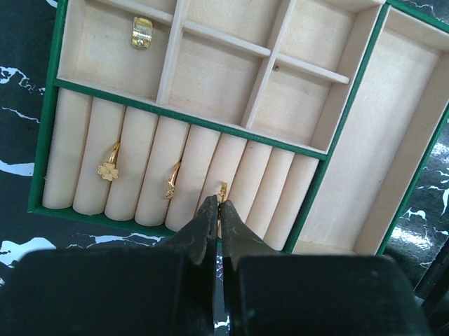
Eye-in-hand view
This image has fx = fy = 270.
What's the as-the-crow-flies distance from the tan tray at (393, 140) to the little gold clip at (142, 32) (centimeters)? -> Approximately 16.9 cm.
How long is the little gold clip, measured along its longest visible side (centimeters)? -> Approximately 1.4 cm.
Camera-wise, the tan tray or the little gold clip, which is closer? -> The little gold clip.
